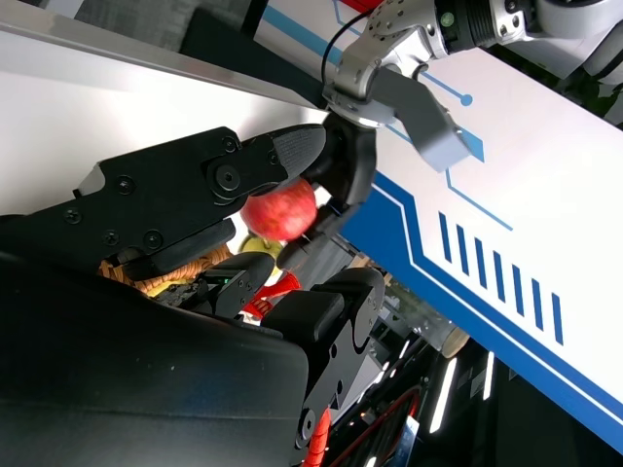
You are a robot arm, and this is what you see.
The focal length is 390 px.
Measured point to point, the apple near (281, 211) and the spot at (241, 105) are 115 millimeters apart.
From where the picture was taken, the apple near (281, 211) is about 392 millimeters away.
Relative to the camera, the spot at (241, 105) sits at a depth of 317 millimeters.
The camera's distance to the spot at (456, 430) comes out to 3660 millimeters.
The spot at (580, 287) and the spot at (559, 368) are 234 millimeters apart.
